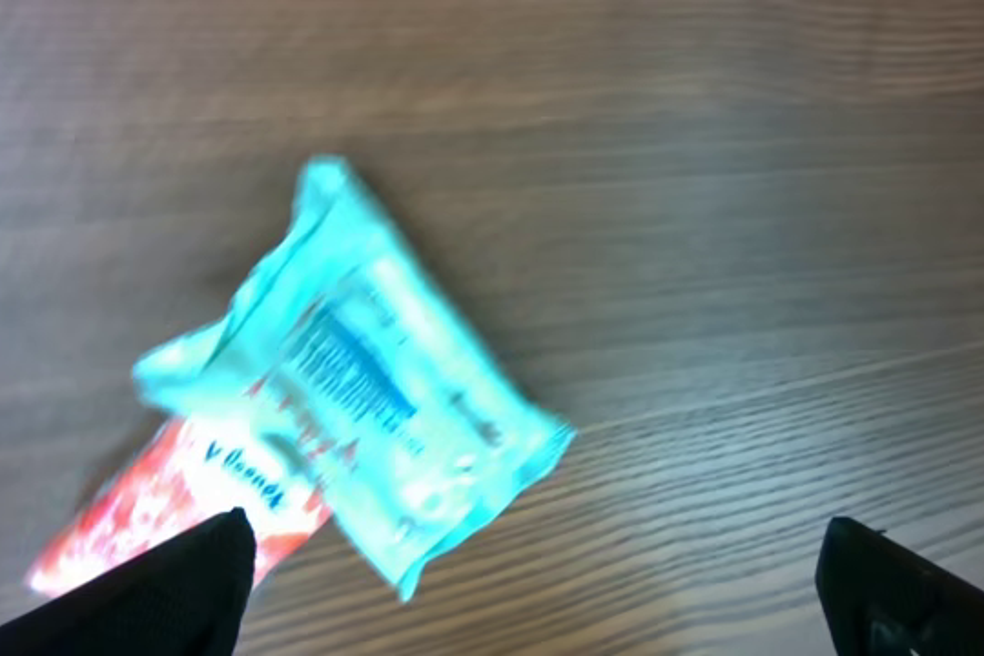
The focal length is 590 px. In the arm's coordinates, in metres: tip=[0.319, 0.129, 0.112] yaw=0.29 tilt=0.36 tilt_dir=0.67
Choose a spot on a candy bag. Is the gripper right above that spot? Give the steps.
Candy bag: at (341, 361)
Going straight down, the gripper lands at: (430, 348)
Error right in the image ~ -0.026 m
Error up in the image ~ -0.001 m
Image right, in the arm's axes = (cos(yaw), sin(yaw)) = (cos(0.29), sin(0.29)) = (0.958, 0.286)
Image up, in the arm's axes = (-sin(yaw), cos(yaw)) = (-0.286, 0.958)
Move = error right * image right + error up * image up = -0.026 * (0.958, 0.286) + (-0.001) * (-0.286, 0.958) = (-0.025, -0.008) m
Target = tip + move = (0.319, 0.129) + (-0.025, -0.008) = (0.294, 0.121) m
Length of the move = sqrt((-0.025)**2 + (-0.008)**2) = 0.026 m
Lined up (within 0.02 m)? 0.026 >= 0.02, so no
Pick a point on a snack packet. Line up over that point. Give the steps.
Snack packet: at (206, 471)
Going straight down, the gripper lands at: (430, 348)
Error right in the image ~ -0.066 m
Error up in the image ~ -0.028 m
Image right, in the arm's axes = (cos(yaw), sin(yaw)) = (cos(0.29), sin(0.29)) = (0.958, 0.286)
Image up, in the arm's axes = (-sin(yaw), cos(yaw)) = (-0.286, 0.958)
Move = error right * image right + error up * image up = -0.066 * (0.958, 0.286) + (-0.028) * (-0.286, 0.958) = (-0.055, -0.046) m
Target = tip + move = (0.319, 0.129) + (-0.055, -0.046) = (0.264, 0.083) m
Length of the move = sqrt((-0.055)**2 + (-0.046)**2) = 0.072 m
Lined up to begin with (within 0.02 m)? 0.072 >= 0.02, so no
